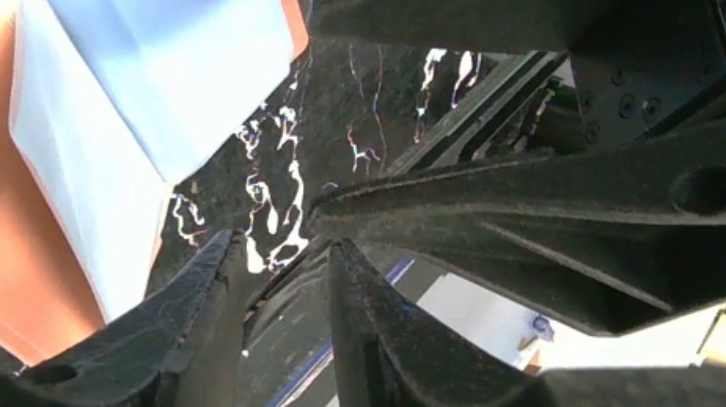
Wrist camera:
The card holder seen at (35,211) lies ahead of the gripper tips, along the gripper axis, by 2.1 cm.
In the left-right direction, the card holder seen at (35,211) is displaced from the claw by 6.5 cm to the left.
